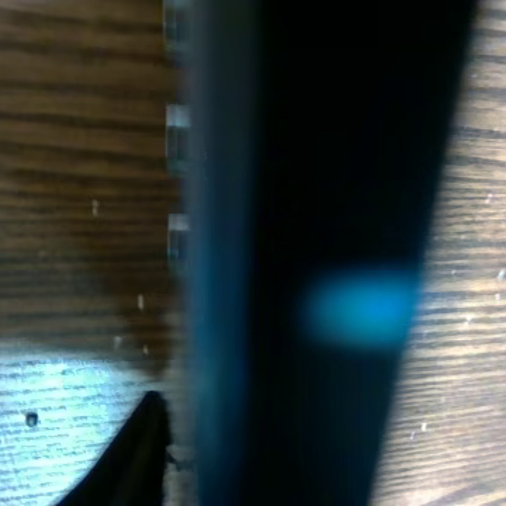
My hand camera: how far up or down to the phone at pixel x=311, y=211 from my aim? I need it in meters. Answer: up 0.037
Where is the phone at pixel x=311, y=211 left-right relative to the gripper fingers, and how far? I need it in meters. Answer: right 0.025
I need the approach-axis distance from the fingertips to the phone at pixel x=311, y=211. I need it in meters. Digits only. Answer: 0.022
